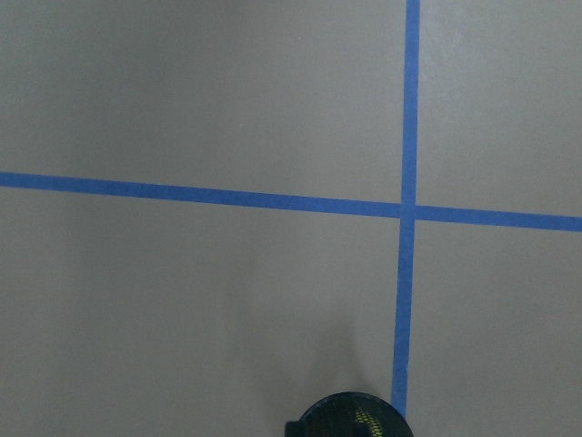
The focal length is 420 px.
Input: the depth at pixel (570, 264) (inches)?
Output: The depth is 11.1 in.
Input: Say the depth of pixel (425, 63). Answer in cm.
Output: Approximately 30.1 cm.
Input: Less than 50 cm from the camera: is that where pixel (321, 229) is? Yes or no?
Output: yes
